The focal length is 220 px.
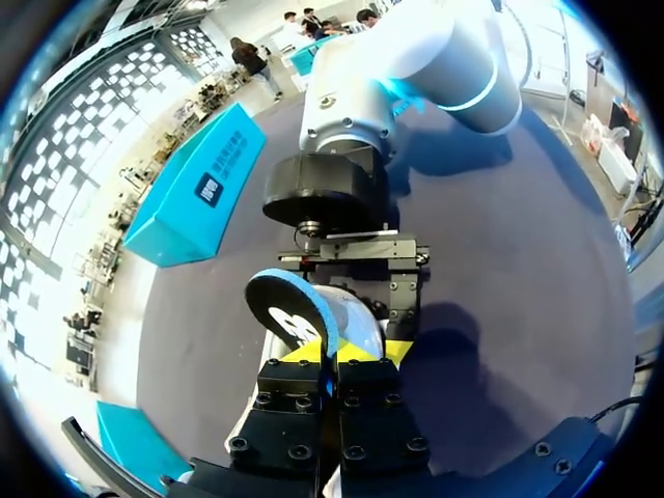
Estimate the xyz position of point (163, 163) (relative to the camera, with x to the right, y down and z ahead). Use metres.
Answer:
(-6.065, -3.306, 5.760)

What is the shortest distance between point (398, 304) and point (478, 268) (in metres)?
0.104

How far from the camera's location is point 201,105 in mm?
5603

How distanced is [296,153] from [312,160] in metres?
0.338

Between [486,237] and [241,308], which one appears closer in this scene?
[486,237]

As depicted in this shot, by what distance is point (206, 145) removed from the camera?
34.3cm

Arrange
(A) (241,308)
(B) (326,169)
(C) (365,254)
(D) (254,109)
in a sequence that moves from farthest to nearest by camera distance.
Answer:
(D) (254,109) → (A) (241,308) → (C) (365,254) → (B) (326,169)

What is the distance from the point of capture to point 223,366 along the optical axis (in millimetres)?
251

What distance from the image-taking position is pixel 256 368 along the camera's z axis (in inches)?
9.07

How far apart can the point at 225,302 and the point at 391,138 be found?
1.007 feet

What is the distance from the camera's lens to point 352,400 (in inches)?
2.67

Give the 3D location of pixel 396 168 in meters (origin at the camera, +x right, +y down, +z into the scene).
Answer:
(0.093, -0.119, 0.279)

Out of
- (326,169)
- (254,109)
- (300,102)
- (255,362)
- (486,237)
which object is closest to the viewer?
(326,169)

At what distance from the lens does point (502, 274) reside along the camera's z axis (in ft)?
0.540

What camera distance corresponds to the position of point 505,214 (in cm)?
18.5

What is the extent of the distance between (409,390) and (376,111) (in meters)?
0.247

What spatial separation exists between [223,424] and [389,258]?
304 millimetres

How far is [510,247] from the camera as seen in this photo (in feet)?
0.557

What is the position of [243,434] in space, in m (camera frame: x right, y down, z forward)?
(-0.028, 0.058, 0.049)

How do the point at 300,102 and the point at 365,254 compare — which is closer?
the point at 365,254

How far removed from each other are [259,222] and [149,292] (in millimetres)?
441

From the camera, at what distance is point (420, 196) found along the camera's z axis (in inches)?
9.59

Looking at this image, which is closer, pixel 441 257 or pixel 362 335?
pixel 362 335
